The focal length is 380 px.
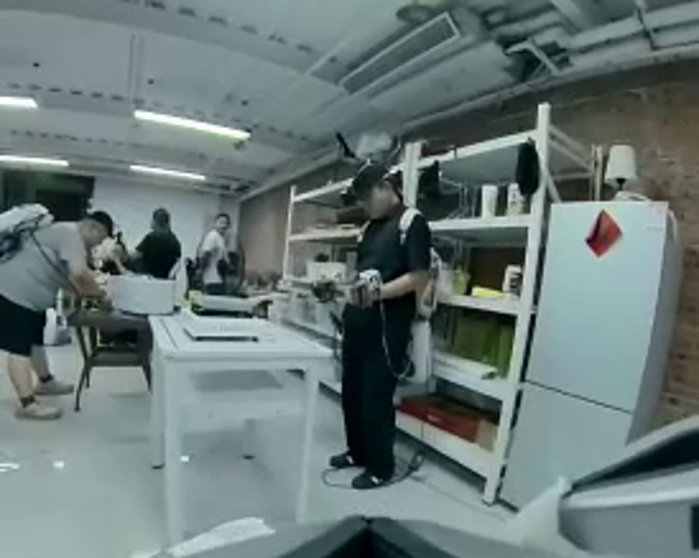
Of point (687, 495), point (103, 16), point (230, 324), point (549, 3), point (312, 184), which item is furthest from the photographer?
point (312, 184)

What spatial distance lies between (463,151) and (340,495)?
6.502ft

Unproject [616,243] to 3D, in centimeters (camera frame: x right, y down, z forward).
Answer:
(108.4, -17.0, 138.9)

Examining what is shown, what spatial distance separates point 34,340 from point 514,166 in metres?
3.183

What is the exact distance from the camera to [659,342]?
1.369m

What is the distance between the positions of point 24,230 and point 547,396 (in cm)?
305.4

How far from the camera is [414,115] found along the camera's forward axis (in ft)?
10.866

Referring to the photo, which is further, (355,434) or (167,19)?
(167,19)

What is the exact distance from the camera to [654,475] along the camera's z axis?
11.8cm

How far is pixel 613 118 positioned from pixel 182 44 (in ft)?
10.734

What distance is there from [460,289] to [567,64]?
151.6 cm

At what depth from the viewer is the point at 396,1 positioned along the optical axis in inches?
88.93

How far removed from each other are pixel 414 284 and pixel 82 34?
3.411m

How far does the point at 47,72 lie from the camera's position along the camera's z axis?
125.09 inches

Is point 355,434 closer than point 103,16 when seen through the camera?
Yes

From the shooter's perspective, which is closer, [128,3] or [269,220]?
[128,3]

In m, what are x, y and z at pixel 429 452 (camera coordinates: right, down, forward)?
(0.523, 1.120, 2.292)

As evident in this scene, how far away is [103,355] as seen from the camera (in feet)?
8.224

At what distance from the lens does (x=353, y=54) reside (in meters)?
2.999

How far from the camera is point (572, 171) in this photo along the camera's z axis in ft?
6.793

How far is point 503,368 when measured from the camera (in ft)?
6.564

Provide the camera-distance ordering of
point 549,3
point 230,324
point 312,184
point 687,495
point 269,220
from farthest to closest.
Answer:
point 269,220 > point 312,184 > point 549,3 > point 230,324 > point 687,495

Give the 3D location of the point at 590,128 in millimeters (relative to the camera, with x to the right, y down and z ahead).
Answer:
(1460, -958, 2085)
